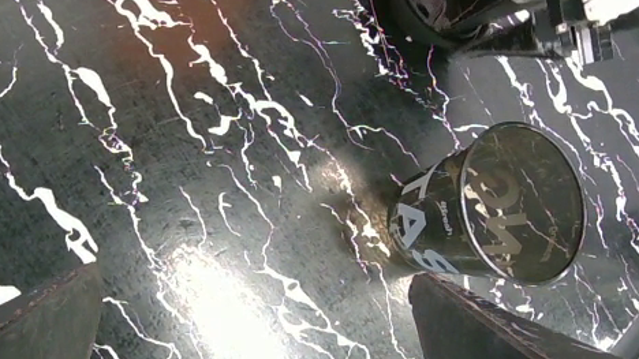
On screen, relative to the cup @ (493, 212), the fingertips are lower.
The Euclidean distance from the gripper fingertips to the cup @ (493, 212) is 235 mm.
